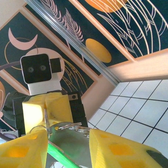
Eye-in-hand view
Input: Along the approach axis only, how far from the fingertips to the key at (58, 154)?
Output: 0.5 centimetres
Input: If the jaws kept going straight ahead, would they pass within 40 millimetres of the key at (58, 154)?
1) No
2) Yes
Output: 2
